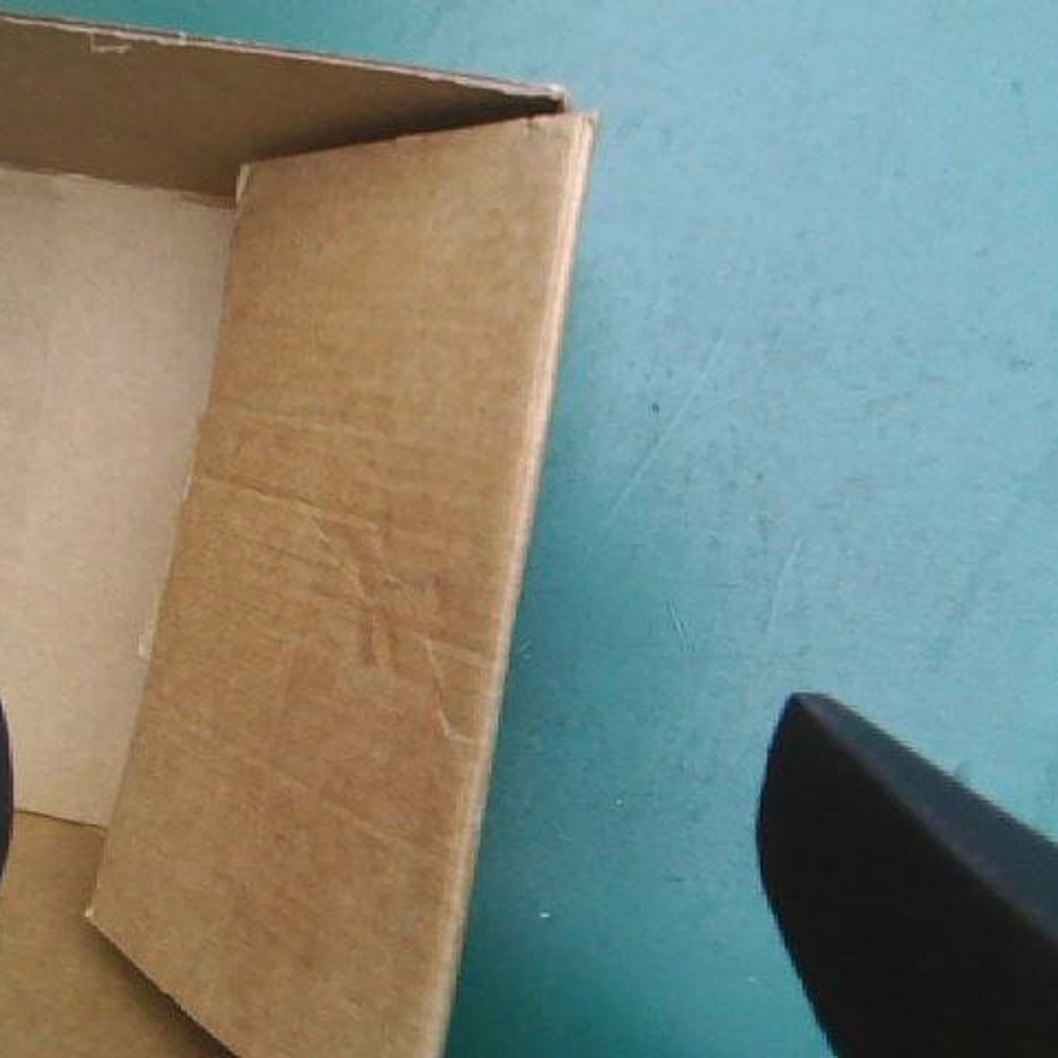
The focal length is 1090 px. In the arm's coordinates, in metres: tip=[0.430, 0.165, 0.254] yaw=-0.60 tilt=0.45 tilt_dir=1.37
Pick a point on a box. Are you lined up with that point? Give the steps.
Box: at (117, 358)
Where the gripper would land: (448, 691)
Offset right in the picture ≈ -0.106 m
Offset up in the picture ≈ 0.074 m
Picture right, in the arm's axes = (cos(yaw), sin(yaw)) = (cos(-0.60), sin(-0.60)) = (0.825, -0.565)
Picture up, in the arm's axes = (-sin(yaw), cos(yaw)) = (0.565, 0.825)
Move = offset right × picture right + offset up × picture up = -0.106 × (0.825, -0.565) + 0.074 × (0.565, 0.825) = (-0.046, 0.121) m
Target = tip + move = (0.430, 0.165) + (-0.046, 0.121) = (0.384, 0.286) m
Distance to move = √((-0.046)² + 0.121²) = 0.129 m
Lined up (within 0.02 m)? 0.129 ≥ 0.02, so no
